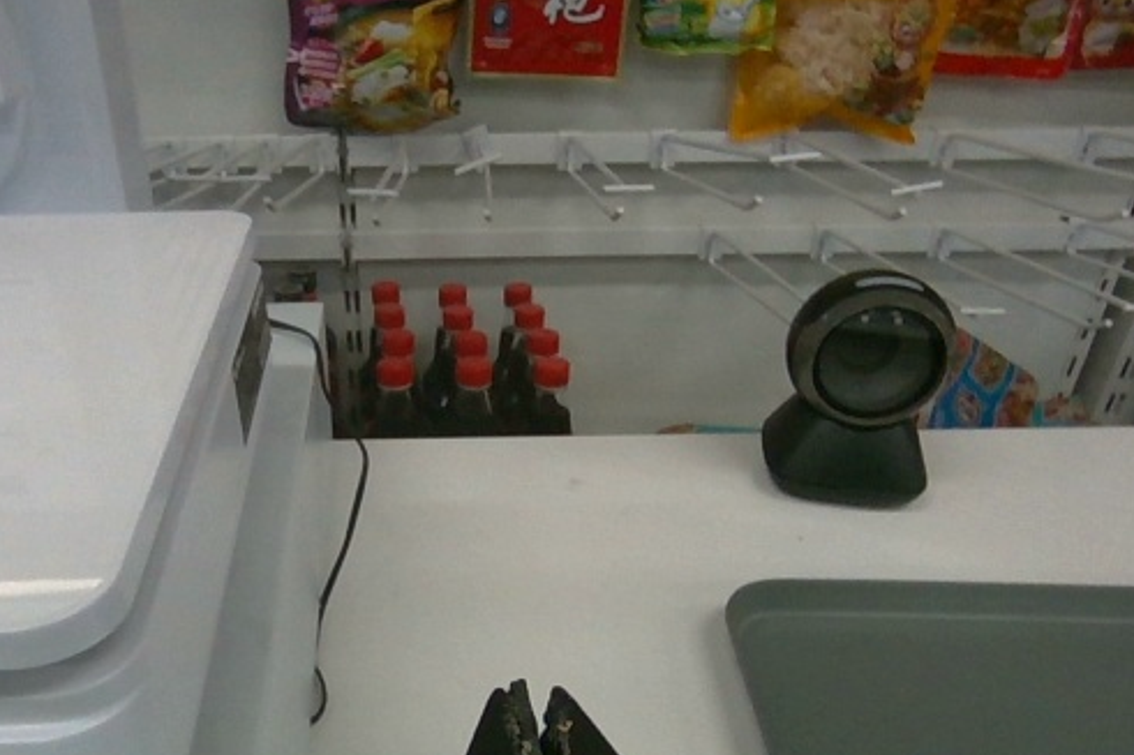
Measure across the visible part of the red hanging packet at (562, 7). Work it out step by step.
True size ~ 14.3 cm
Opposite edges: (471, 5), (624, 10)
Apparent size = sqrt((624 - 471)**2 + (10 - 5)**2) = 153 px
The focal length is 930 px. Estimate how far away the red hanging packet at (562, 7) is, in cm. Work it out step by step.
Depth = focal length * true size / apparent size = 930 * 14.3 / 153 = 86.9 cm
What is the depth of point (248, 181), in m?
0.953
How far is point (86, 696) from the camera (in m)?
0.195
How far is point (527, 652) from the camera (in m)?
0.464
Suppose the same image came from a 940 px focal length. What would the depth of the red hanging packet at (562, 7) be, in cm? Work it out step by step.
Depth = focal length * true size / apparent size = 940 * 14.3 / 153 = 87.9 cm
